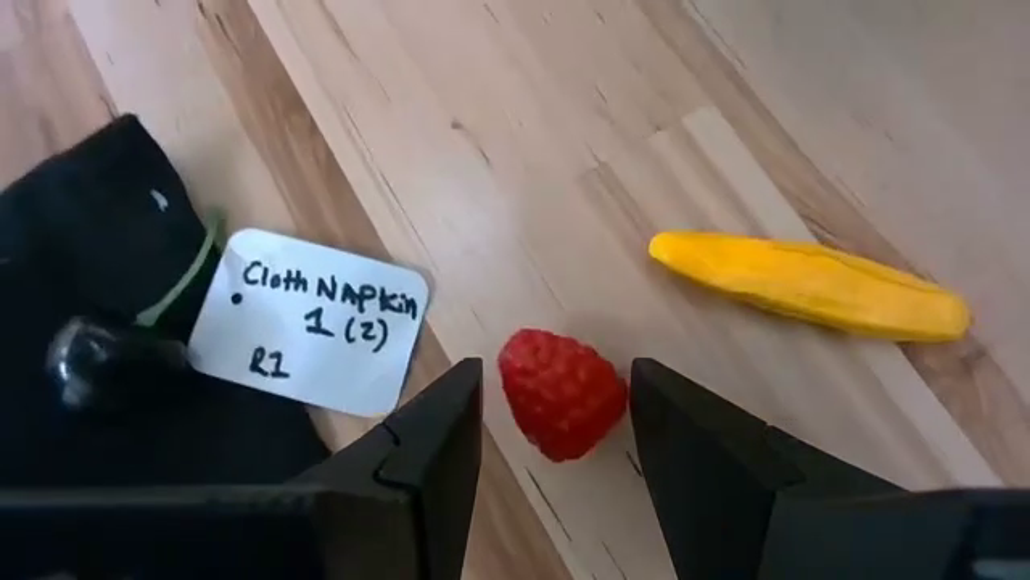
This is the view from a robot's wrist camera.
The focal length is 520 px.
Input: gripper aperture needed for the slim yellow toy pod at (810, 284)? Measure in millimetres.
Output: For the slim yellow toy pod at (810, 284), the width is 16 millimetres.
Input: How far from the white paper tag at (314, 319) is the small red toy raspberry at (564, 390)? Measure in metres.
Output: A straight line from the small red toy raspberry at (564, 390) to the white paper tag at (314, 319) would be 0.061 metres long.
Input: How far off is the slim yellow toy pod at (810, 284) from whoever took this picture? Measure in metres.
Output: The distance from the camera to the slim yellow toy pod at (810, 284) is 0.107 metres.
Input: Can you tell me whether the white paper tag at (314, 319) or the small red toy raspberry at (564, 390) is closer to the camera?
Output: Out of the white paper tag at (314, 319) and the small red toy raspberry at (564, 390), closest to the camera is the small red toy raspberry.
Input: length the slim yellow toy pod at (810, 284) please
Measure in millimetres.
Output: The longest side of the slim yellow toy pod at (810, 284) is approximately 67 millimetres.
